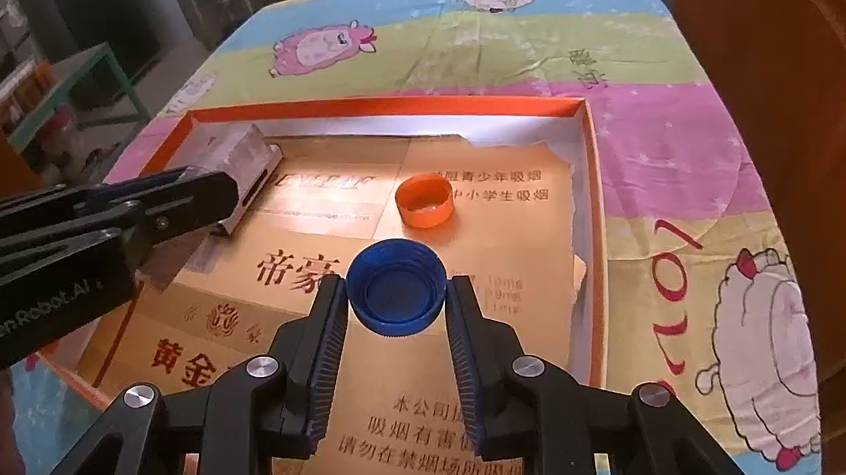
Question: If a fog effect that thickens with distance were added to this image, which of the blue cap near (397,289) or the orange cap near (425,201) would stay more clearly visible?
Answer: The blue cap.

Question: Scanning upward from the bottom edge of the image, which of the blue cap near (397,289) or the orange cap near (425,201) do you hit first?
Answer: The blue cap.

